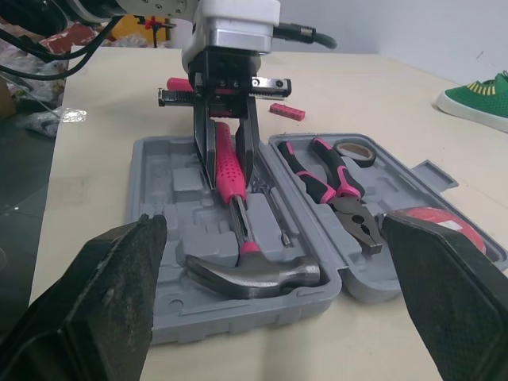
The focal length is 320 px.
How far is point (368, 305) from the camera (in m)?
0.190
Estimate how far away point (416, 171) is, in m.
0.296
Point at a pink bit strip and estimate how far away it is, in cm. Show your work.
Location: (287, 110)
Endpoints: (270, 107), (304, 117)
Span in the image = √((304 - 270)² + (117 - 107)²) = 35 px
Actual span ≈ 5.0 cm
Distance from the camera = focal length × actual span / span in the image = 320 × 5.0 / 35 = 45.7 cm
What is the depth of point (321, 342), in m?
0.169
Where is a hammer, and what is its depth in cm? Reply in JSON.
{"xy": [237, 275], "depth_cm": 17.6}
